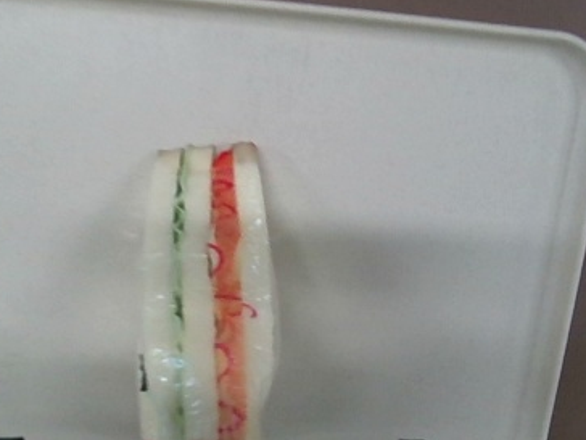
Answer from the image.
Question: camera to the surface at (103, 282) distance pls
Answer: 0.298 m

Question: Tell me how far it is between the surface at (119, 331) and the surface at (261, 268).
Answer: 0.100 m

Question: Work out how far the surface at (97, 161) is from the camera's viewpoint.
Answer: 0.287 m

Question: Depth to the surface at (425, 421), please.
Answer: 0.331 m

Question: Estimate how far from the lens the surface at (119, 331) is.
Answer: 0.303 m

